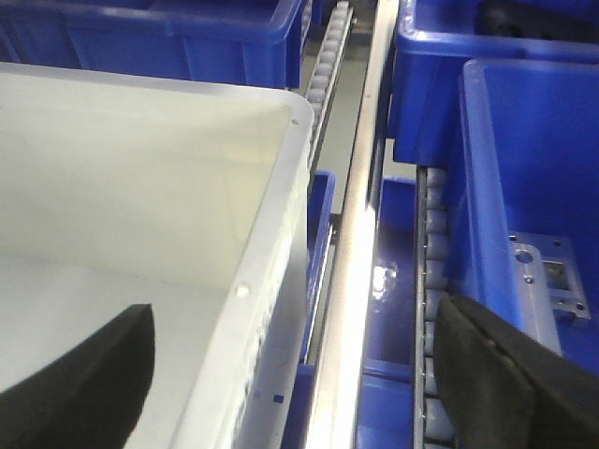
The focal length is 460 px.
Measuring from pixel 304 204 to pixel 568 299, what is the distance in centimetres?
29.1

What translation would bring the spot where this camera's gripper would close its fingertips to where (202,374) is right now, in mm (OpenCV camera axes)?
(-36, 32, 52)

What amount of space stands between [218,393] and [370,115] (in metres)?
0.510

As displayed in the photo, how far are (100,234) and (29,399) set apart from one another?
37.4cm

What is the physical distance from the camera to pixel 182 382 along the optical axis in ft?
1.298

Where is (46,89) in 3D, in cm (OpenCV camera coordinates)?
(-16.9, -8.1, 31.0)

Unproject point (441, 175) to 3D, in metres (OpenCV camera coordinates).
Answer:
(0.171, -0.041, 0.557)

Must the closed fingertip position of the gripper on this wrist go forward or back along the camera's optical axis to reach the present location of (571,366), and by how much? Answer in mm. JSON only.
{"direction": "back", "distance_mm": 29}

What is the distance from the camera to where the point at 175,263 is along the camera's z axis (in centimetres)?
43.1

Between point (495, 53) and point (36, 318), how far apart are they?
1.656 ft

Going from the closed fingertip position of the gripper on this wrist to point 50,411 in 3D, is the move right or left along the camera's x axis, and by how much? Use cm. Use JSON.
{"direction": "left", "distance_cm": 3.8}

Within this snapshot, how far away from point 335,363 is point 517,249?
0.236m

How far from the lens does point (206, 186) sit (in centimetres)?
34.4

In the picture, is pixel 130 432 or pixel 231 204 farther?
pixel 231 204

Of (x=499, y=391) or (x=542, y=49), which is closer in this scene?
(x=499, y=391)

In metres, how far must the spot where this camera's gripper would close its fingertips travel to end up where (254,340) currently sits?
0.083

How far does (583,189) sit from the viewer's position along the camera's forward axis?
1.607 ft

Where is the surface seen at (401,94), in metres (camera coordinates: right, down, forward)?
(0.112, -0.128, 0.511)

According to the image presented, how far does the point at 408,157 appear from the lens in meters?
0.576

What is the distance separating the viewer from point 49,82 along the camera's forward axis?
30.6 cm

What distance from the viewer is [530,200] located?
52.2cm

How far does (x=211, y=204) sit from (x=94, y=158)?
0.092 metres

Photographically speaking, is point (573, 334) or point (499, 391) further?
point (573, 334)

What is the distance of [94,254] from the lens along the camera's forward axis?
0.450 m

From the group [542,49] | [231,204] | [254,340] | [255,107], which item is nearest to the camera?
[254,340]

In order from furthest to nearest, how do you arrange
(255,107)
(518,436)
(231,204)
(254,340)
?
1. (231,204)
2. (255,107)
3. (254,340)
4. (518,436)

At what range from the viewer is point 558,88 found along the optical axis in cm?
42.8
